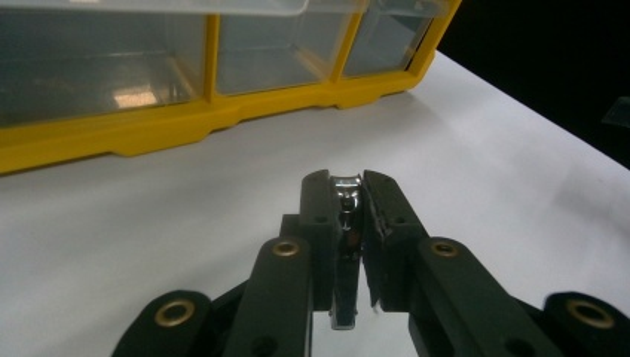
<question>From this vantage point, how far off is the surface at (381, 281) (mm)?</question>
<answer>77 millimeters</answer>
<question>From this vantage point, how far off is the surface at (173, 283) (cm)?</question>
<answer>15.9 centimeters</answer>
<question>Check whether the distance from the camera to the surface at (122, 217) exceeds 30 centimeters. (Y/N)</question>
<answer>N</answer>
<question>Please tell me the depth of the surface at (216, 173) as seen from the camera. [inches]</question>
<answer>8.5 inches</answer>
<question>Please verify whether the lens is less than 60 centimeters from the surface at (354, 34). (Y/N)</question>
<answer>Y</answer>
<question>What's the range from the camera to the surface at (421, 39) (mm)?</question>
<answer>344 millimeters</answer>
